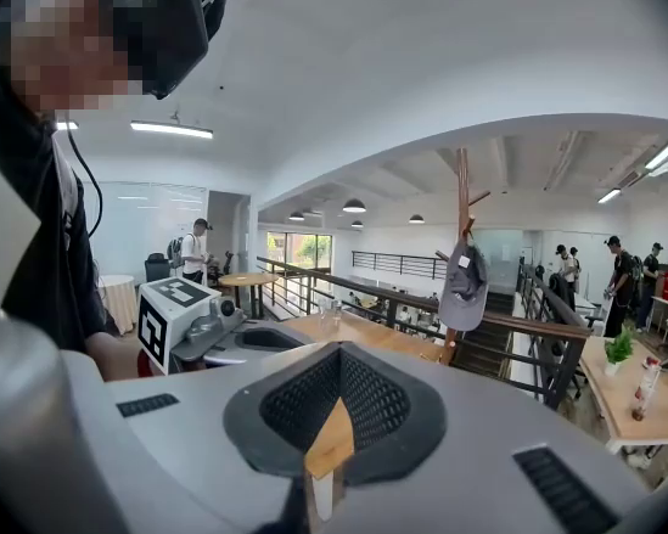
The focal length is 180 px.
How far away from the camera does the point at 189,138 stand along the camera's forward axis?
8.065ft

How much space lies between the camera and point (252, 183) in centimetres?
347.3

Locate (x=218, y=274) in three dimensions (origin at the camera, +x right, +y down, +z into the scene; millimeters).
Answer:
(-2916, 208, 4265)

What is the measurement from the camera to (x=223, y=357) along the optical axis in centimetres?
15.2

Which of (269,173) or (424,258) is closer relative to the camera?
(269,173)

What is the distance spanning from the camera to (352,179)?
4937mm

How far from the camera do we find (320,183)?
2.26m

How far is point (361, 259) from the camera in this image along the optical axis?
27.429ft

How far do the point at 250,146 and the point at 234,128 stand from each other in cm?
50.0

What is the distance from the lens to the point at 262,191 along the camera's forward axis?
3.57 m

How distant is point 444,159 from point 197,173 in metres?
5.48

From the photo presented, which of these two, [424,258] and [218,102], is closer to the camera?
[218,102]

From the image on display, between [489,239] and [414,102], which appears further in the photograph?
[489,239]

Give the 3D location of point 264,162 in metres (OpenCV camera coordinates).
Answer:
(-1.509, -2.221, 3.489)

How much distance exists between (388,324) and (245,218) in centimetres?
365.8

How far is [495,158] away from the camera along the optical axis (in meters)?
2.89

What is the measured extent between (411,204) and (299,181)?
5.14 meters
